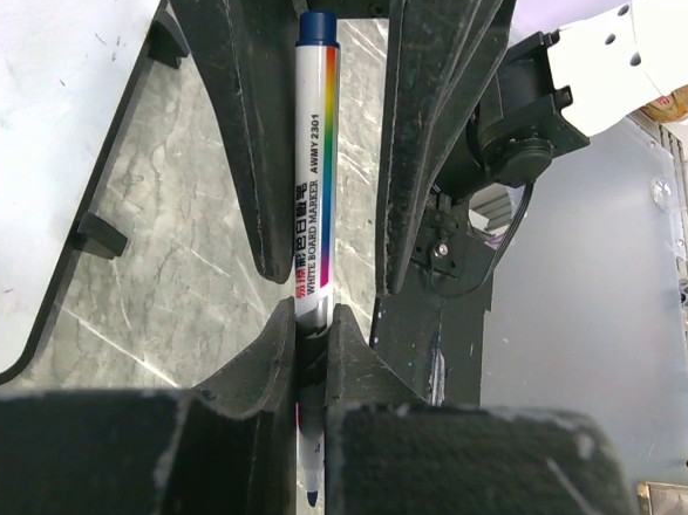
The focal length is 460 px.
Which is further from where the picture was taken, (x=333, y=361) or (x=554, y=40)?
(x=554, y=40)

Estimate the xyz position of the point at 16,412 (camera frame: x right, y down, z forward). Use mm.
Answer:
(-25, 12, 34)

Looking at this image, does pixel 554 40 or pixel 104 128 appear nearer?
pixel 104 128

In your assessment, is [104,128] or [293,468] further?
[104,128]

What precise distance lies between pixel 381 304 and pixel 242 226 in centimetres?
12.7

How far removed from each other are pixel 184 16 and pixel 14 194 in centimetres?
19.0

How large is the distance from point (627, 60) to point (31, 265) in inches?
13.97

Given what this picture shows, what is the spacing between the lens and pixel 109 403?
0.035 metres

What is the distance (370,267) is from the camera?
1.240 feet

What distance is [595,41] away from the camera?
0.949 ft

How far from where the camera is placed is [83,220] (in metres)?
0.243

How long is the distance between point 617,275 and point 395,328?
36.3cm

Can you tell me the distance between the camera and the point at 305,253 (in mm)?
113

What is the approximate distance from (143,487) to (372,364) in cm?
6.5

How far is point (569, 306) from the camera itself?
0.503 metres

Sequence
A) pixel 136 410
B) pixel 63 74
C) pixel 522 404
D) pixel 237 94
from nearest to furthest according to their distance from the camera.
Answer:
pixel 136 410
pixel 237 94
pixel 63 74
pixel 522 404

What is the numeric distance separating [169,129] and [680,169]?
32.31 inches

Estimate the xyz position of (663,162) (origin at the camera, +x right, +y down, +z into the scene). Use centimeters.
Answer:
(51.8, -15.5, 74.0)

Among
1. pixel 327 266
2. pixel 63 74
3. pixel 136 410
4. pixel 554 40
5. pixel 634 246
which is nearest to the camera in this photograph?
pixel 136 410

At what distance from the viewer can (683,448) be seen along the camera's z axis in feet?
1.812

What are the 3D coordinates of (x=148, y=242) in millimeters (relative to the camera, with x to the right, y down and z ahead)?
(-125, -9, 291)

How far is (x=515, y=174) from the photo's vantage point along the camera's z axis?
34.5 cm

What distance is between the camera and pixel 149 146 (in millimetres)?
308
